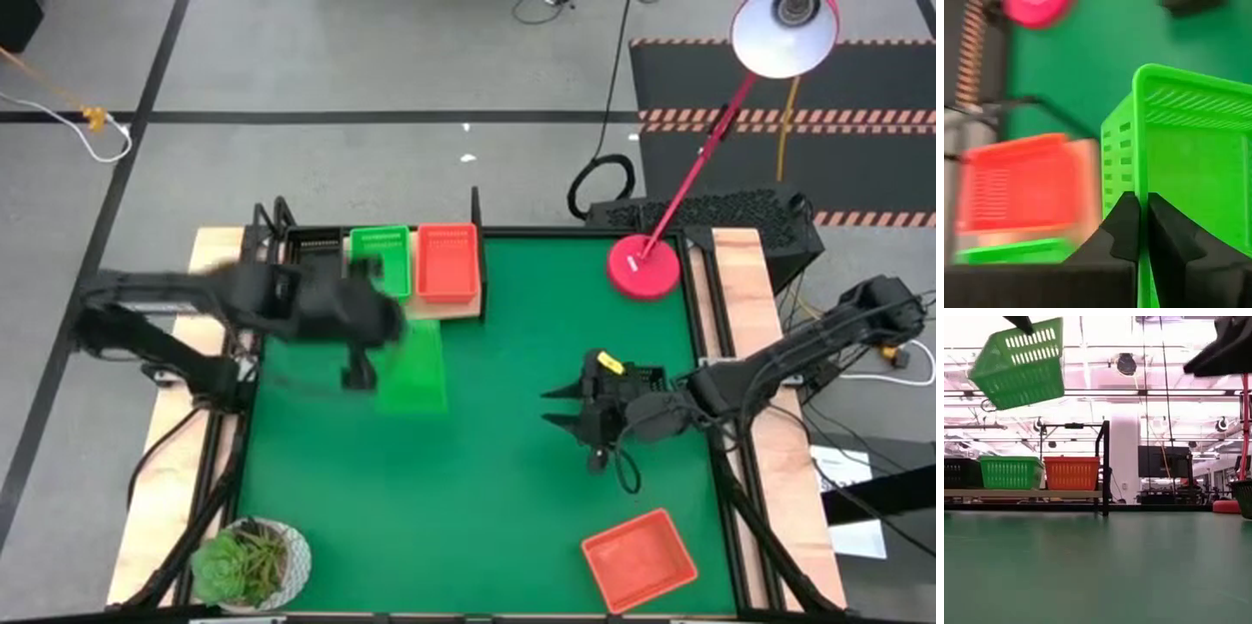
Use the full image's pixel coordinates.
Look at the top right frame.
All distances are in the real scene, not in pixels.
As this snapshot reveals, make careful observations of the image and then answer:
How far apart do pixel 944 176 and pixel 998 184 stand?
63.73 inches

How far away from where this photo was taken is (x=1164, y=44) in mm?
418

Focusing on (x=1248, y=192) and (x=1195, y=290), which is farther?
(x=1248, y=192)

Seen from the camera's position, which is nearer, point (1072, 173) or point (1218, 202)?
point (1218, 202)

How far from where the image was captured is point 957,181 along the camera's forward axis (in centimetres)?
174.4

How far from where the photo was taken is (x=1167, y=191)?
0.573ft

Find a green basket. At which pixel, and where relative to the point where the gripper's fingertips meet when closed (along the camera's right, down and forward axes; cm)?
[1231, 163], offset (7.6, -1.4, 8.2)

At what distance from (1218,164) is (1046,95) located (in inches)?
14.57

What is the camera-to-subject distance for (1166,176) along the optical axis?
0.175 m

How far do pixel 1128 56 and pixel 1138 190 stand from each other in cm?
38.4

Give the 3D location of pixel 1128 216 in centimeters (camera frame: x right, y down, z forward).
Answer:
(0.9, 1.8, 7.9)

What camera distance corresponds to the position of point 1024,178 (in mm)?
396

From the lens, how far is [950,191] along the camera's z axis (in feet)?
5.734

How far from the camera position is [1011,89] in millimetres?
536

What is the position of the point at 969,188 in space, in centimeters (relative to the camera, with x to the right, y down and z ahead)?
(-17.0, 4.6, 38.5)

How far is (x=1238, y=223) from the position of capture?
18.9cm

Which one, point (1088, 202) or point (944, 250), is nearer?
point (1088, 202)

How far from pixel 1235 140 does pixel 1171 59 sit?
252mm
